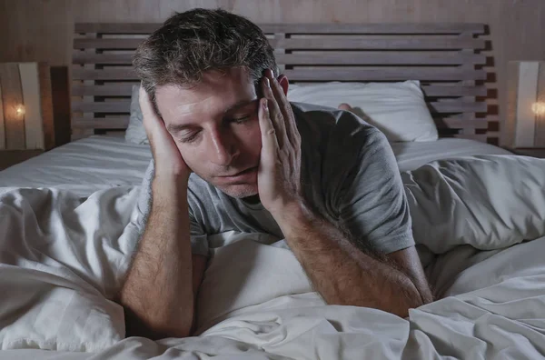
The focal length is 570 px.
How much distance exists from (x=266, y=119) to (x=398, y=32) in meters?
2.49

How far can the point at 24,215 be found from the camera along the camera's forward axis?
118cm

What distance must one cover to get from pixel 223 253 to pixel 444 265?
19.8 inches

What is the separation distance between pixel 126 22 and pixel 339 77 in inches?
51.7

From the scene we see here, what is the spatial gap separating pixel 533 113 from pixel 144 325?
9.41 ft

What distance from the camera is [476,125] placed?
11.0ft

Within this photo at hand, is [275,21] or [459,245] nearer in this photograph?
[459,245]

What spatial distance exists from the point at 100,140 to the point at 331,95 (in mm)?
1238

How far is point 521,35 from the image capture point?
3471 mm

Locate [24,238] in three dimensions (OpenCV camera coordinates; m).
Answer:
(-0.48, 0.11, 1.10)

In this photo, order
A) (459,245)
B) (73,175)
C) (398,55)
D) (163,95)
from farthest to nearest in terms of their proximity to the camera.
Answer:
(398,55)
(73,175)
(459,245)
(163,95)

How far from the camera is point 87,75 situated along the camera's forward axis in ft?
11.0

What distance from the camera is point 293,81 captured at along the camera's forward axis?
3346mm

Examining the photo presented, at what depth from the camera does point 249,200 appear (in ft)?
4.09

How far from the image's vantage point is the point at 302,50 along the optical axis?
3400 millimetres

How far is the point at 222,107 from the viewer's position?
1038mm

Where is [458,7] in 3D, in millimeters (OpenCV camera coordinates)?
(1108, -1027, 3424)

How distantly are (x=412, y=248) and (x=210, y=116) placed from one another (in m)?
0.47

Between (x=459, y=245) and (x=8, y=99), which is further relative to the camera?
(x=8, y=99)

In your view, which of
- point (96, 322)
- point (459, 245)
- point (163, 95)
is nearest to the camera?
point (96, 322)

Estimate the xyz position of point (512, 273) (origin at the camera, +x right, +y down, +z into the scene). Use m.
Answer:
(0.48, 0.19, 1.15)

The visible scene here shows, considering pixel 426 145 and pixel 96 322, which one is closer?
pixel 96 322

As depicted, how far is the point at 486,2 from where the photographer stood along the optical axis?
3414mm
